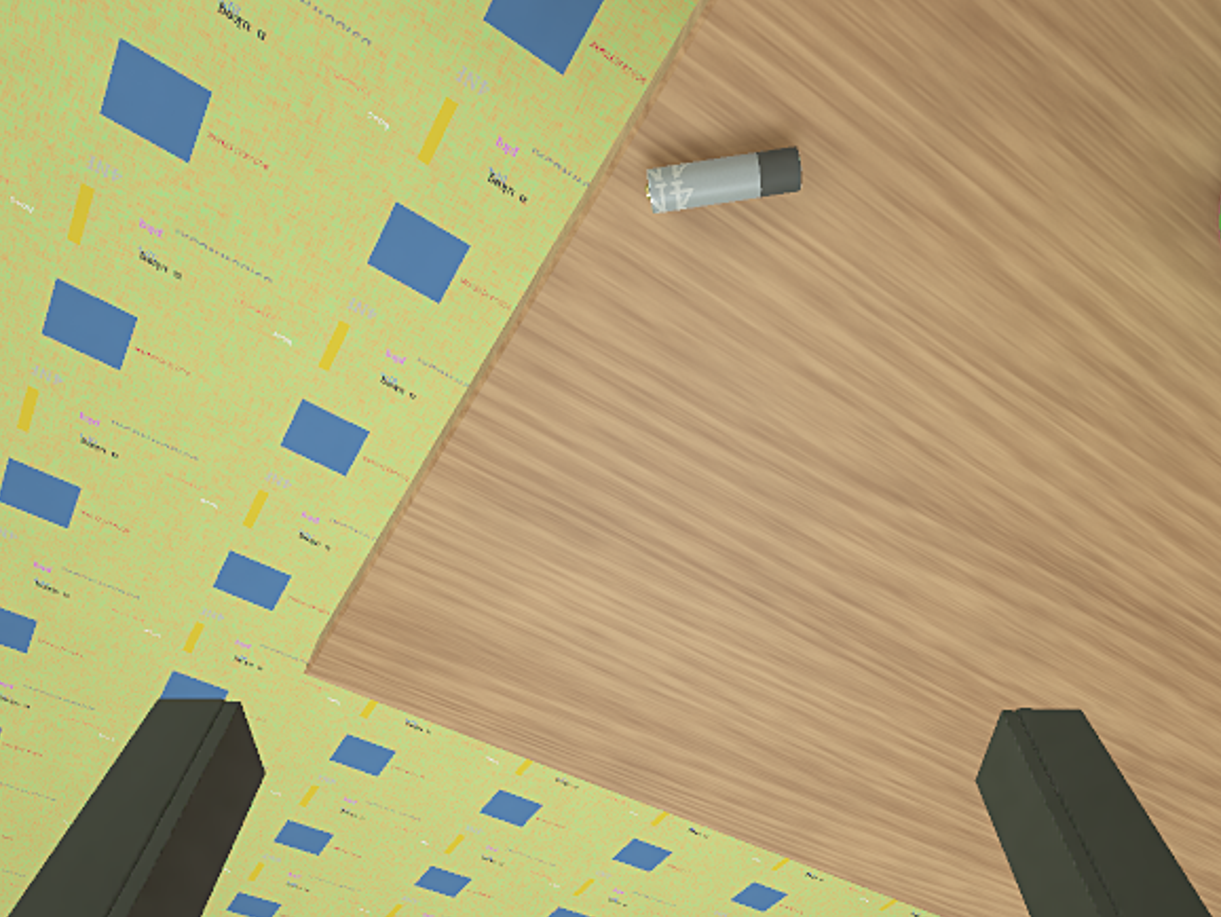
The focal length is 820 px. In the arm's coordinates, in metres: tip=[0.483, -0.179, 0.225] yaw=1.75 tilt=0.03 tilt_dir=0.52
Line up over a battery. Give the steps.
Battery: pixel (725, 180)
Where the gripper would land: (626, 237)
Offset right in the picture ≈ 0.032 m
Offset up in the picture ≈ 0.024 m
Picture right, in the arm's axes = (cos(yaw), sin(yaw)) = (cos(1.75), sin(1.75)) = (-0.178, 0.984)
Picture up, in the arm's axes = (-sin(yaw), cos(yaw)) = (-0.984, -0.178)
Move = offset right · picture right + offset up · picture up = 0.032 · (-0.178, 0.984) + 0.024 · (-0.984, -0.178) = (-0.029, 0.027) m
Target = tip + move = (0.483, -0.179) + (-0.029, 0.027) = (0.454, -0.152) m
Length of the move = √((-0.029)² + 0.027²) = 0.040 m
Lined up to begin with (within 0.02 m)? 0.040 ≥ 0.02, so no
